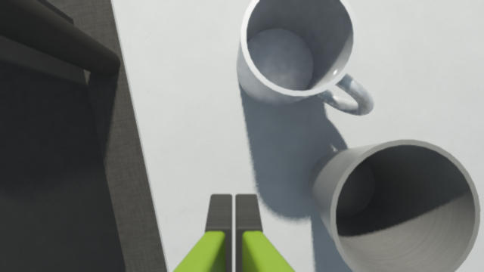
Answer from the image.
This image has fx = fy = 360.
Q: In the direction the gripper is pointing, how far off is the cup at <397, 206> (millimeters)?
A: 129 mm
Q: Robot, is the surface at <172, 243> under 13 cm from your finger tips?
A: No
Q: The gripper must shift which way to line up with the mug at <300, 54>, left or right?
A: Right
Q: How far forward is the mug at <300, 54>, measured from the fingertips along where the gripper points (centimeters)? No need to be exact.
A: 19 cm
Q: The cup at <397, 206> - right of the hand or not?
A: Yes
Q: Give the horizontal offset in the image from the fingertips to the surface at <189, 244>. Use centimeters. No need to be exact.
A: Left by 4 cm
